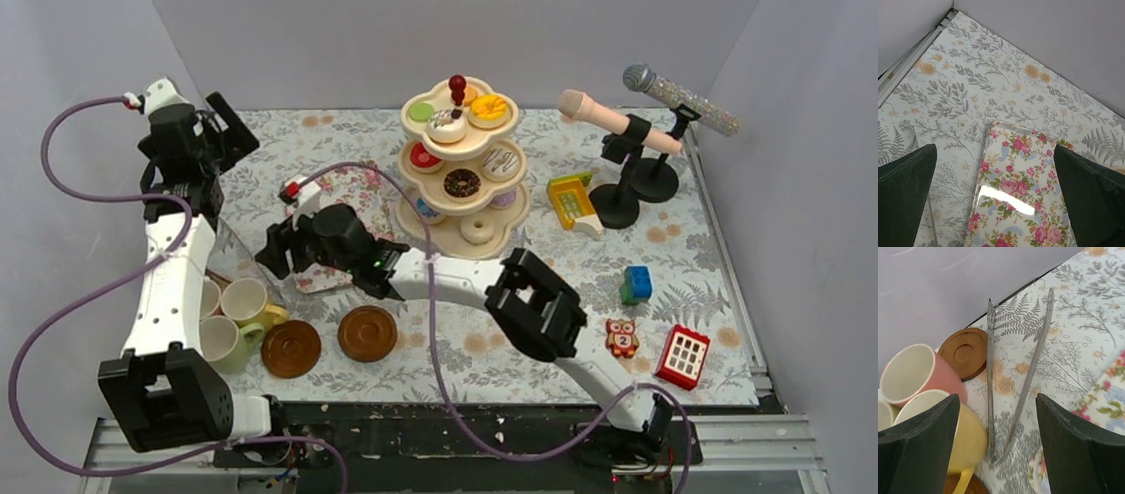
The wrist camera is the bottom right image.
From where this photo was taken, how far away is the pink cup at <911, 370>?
274 millimetres
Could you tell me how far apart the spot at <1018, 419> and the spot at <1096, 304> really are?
222 millimetres
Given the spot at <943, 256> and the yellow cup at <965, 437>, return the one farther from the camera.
The spot at <943, 256>
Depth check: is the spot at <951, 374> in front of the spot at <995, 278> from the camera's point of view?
Yes
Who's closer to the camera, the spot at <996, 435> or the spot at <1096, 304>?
The spot at <996, 435>
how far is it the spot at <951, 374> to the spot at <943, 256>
217 millimetres
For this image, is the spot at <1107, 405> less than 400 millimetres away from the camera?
Yes
